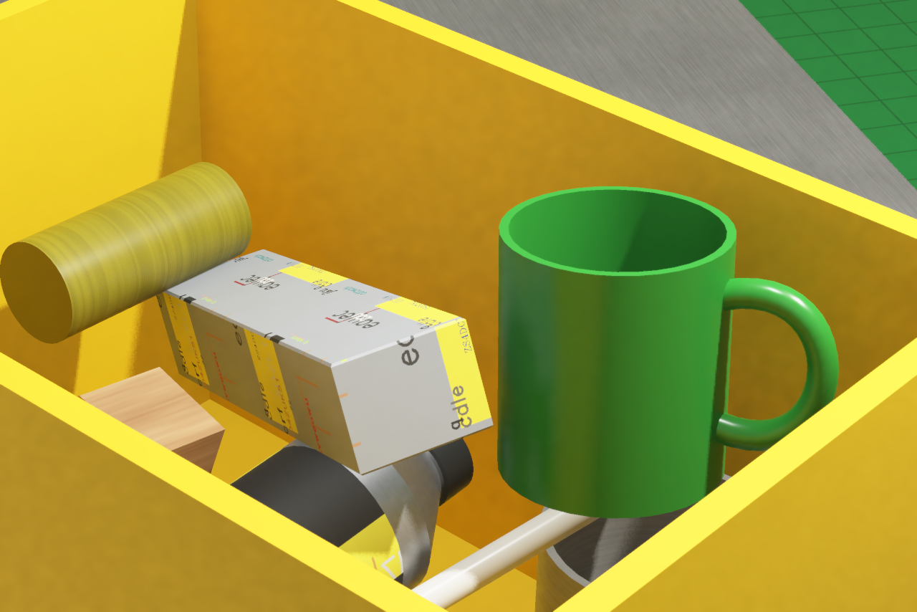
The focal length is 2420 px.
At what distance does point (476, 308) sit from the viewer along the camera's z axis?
36.22 inches

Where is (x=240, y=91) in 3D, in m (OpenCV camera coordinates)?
(-0.087, -0.085, 0.962)

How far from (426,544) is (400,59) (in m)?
0.200

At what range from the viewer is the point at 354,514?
2.517 ft

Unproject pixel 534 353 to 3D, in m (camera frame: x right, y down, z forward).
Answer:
(0.024, 0.015, 0.756)

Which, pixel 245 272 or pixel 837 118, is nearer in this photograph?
pixel 245 272

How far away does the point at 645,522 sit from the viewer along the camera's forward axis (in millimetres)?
858

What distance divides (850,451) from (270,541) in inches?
6.72

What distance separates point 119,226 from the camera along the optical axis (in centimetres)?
86.9

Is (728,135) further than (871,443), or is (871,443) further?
(728,135)

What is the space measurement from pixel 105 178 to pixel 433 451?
0.717 ft

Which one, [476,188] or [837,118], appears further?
[837,118]

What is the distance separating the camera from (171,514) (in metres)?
0.653

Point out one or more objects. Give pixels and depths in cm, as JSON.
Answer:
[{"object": "box", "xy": [327, 359], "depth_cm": 73.3}]

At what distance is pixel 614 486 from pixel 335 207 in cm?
23.3

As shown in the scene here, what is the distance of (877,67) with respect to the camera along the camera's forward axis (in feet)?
9.101

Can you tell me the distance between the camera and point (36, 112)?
913 millimetres

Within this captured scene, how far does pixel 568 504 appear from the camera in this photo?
76.9 cm
